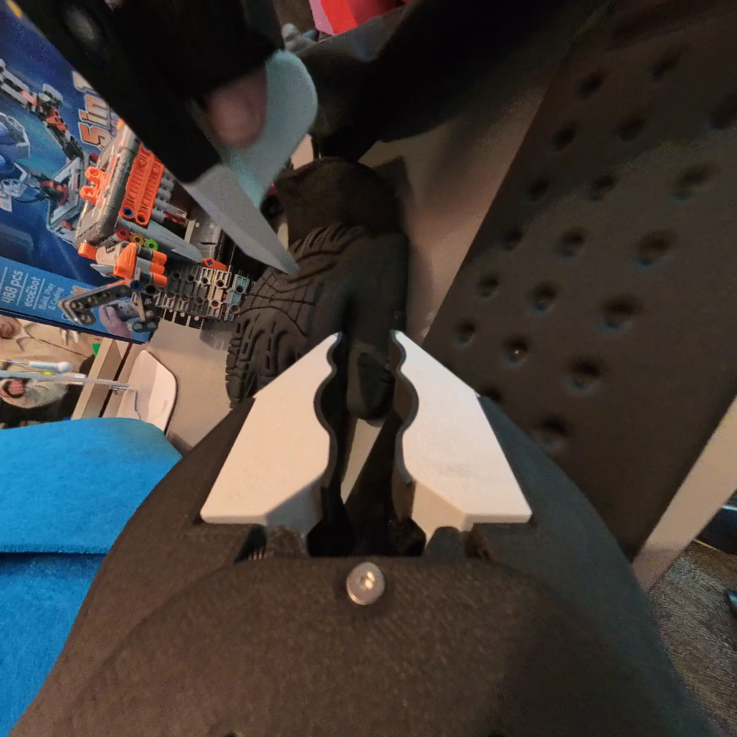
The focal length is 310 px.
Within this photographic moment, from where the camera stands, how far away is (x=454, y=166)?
0.585 feet

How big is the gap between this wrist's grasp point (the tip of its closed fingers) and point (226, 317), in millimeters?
143

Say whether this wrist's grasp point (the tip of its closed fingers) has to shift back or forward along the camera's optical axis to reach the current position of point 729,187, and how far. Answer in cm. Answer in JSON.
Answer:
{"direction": "back", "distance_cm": 6.3}

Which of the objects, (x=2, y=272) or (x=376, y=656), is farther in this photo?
(x=2, y=272)

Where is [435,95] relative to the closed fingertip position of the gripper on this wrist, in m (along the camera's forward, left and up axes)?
(0.047, -0.043, 0.160)

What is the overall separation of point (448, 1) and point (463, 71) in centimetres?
6.2

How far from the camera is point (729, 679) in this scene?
2.388 ft

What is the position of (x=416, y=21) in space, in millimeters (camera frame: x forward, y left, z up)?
(140, -22, 157)

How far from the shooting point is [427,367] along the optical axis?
10.8 centimetres

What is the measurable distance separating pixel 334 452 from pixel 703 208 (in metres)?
0.128

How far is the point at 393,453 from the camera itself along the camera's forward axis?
14.6 centimetres

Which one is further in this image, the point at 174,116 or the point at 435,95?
the point at 435,95

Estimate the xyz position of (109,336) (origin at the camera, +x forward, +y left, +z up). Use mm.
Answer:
(410, 342, 42)

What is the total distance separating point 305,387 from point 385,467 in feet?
0.228

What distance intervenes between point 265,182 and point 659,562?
193 mm

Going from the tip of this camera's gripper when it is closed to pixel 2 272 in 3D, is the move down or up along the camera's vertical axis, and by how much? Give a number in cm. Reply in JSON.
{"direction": "up", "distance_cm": 8.4}

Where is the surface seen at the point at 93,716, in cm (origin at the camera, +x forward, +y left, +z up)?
(3.7, 3.3, -4.2)

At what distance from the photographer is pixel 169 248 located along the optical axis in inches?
8.94

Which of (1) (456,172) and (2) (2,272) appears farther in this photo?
(2) (2,272)

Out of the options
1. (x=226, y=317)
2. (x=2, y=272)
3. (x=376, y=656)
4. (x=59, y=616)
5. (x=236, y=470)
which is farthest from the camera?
(x=2, y=272)

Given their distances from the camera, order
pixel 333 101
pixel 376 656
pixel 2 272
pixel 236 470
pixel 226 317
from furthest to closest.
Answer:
pixel 2 272
pixel 226 317
pixel 333 101
pixel 236 470
pixel 376 656

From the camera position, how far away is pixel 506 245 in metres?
0.132

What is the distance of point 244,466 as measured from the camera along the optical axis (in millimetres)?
73

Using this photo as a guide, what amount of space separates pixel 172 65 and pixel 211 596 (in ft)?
0.420

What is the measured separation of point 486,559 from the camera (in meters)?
0.057

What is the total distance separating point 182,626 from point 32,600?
0.108m

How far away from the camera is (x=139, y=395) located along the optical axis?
0.409 m
